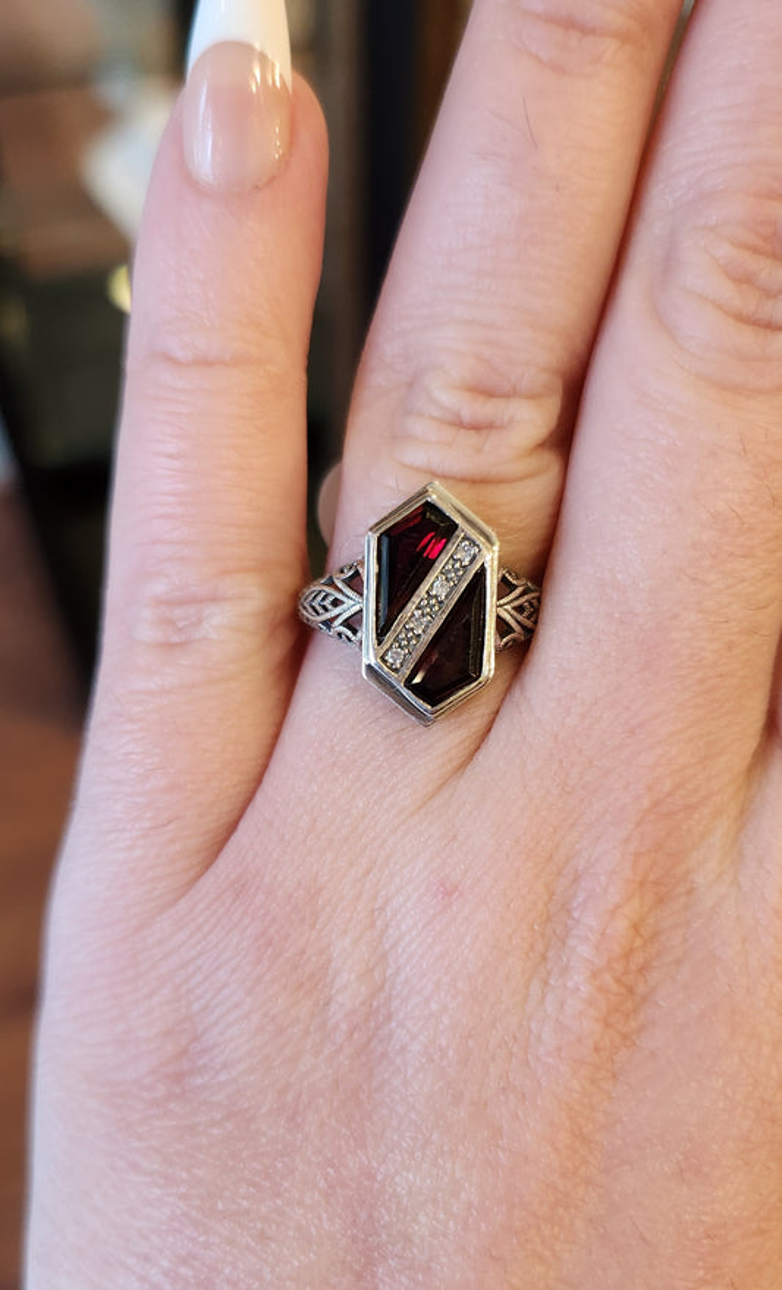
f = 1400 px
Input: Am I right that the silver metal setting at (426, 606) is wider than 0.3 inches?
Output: yep
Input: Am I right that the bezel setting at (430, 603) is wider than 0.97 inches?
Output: nope
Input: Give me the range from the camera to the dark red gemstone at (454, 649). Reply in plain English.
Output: The depth is 4.4 inches.
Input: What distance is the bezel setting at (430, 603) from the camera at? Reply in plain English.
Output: Roughly 4.4 inches.
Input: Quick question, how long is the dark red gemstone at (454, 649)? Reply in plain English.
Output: Somewhere around 0.5 inches.
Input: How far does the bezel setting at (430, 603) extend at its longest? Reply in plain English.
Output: Maybe 0.8 inches.
